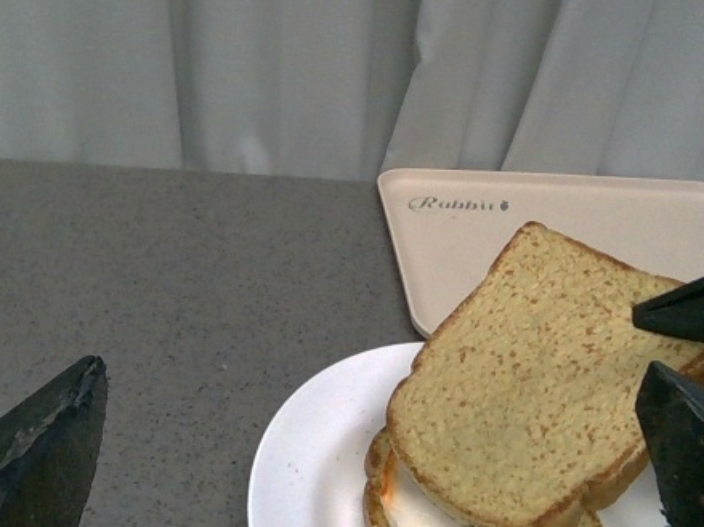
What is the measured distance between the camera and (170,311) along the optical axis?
1.514ft

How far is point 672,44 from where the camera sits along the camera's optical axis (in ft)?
2.010

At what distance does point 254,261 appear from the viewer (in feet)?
1.734

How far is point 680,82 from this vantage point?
25.13 inches

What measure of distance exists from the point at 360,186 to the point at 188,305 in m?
0.258

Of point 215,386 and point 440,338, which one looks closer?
point 440,338

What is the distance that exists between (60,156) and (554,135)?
500mm

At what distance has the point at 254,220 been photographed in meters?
0.585

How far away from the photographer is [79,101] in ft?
1.960

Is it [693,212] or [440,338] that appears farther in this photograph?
[693,212]

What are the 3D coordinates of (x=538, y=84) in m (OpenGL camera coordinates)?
(0.175, 0.170, -0.616)

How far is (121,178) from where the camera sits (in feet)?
2.066

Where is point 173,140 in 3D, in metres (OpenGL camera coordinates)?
(-0.178, 0.124, -0.629)

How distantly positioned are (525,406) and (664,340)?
0.188ft

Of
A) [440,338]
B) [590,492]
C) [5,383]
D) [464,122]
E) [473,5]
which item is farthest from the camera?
[464,122]

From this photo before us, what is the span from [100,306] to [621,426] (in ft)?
1.168

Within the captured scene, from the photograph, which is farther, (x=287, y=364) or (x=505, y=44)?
(x=505, y=44)

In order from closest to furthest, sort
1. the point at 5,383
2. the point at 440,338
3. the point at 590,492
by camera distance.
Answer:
the point at 590,492 → the point at 440,338 → the point at 5,383

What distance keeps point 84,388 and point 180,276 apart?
425mm

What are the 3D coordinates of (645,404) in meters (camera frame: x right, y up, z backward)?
(0.045, -0.022, -0.100)

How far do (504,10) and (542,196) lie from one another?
0.619 ft

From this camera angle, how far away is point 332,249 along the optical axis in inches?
21.97

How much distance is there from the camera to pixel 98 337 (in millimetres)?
430
